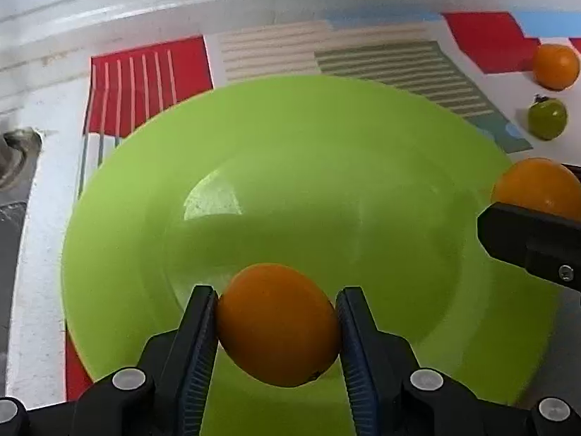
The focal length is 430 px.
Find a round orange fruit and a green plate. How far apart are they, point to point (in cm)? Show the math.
Round orange fruit: pixel (275, 325), depth ≈ 10.2 cm
Green plate: pixel (346, 181), depth ≈ 21.7 cm
Difference in the image plane ≈ 5.1 cm
Depth difference = 21.7 - 10.2 = 11.5 cm
Distance = √(difference in the image plane² + depth difference²) = √(5.1² + 11.5²) = 12.6 cm
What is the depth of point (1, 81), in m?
0.29
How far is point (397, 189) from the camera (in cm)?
21.3
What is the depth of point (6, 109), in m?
0.29
